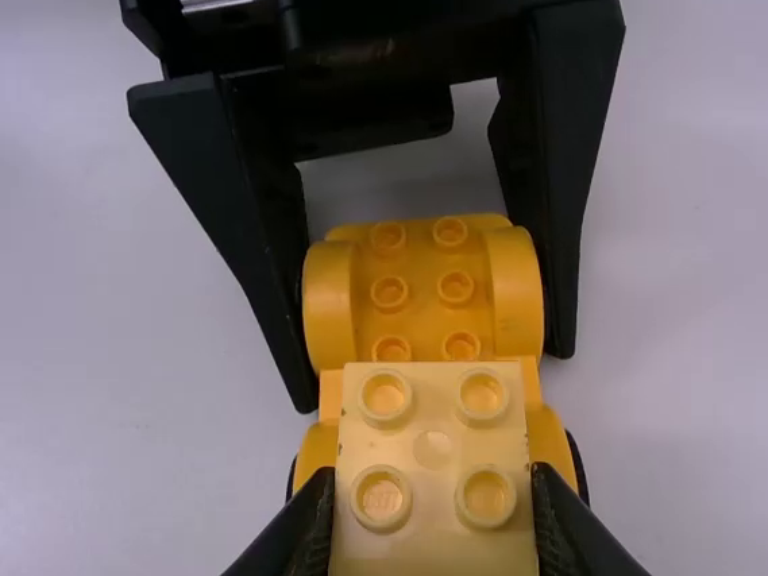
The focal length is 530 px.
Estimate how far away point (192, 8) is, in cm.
10.7
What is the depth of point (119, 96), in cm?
20.1
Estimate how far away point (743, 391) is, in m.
0.137
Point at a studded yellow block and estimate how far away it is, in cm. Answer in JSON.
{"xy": [427, 289], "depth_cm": 13.0}
